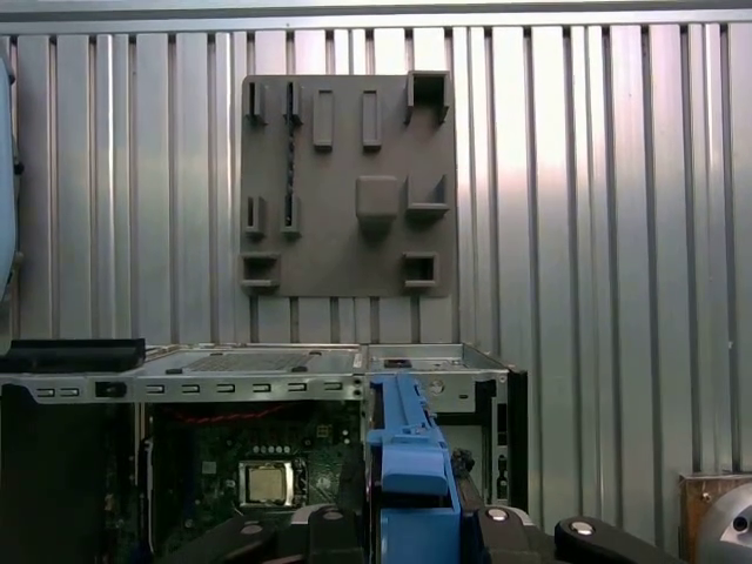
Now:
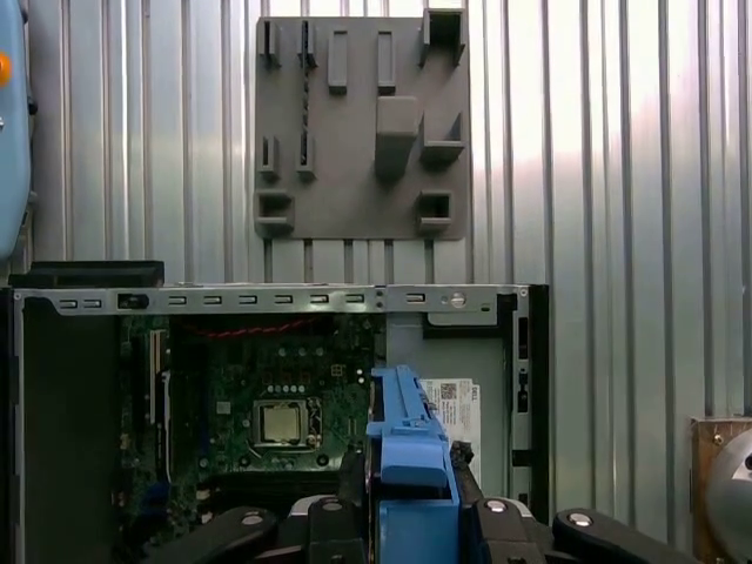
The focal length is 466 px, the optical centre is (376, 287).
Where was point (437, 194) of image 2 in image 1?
[422, 256]
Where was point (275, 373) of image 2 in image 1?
[261, 432]
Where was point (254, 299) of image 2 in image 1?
[232, 387]
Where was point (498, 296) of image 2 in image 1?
[476, 383]
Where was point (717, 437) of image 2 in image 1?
[705, 495]
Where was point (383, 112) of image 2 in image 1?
[363, 192]
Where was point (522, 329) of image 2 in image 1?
[501, 415]
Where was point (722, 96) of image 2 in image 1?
[706, 152]
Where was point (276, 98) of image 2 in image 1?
[262, 156]
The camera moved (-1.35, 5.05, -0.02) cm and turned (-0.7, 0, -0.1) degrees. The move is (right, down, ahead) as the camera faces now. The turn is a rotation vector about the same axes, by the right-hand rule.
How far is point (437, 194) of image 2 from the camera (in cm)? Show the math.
Same point in image 1: (422, 256)
Lens distortion: small
Without the rotation = (422, 256) rotated by (0.7, 0, 0.1) degrees = (422, 250)
Disparity in y = 250 − 194 = 56 px
Pixels from centre = 250 − 287 = -37 px
Depth = (focal length × move down − pixels from centre × move ahead) ÷ disparity = (466 × 5.05 − (-37) × (-0.02)) ÷ 56 = (2353.3 − 0.74) ÷ 56 = 2352.56 ÷ 56 = 42.0 cm
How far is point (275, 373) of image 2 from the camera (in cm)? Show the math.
Same point in image 1: (261, 432)
Lens distortion: small
Without the rotation = (261, 432) rotated by (0.7, 0, 0.1) degrees = (261, 426)
Disparity in y = 426 − 373 = 53 px
Pixels from centre = 426 − 287 = 139 px
Depth = (focal length × move down − pixels from centre × move ahead) ÷ disparity = (466 × 5.05 − 139 × (-0.02)) ÷ 53 = (2353.3 − (-2.78)) ÷ 53 = 2356.08 ÷ 53 = 44.5 cm
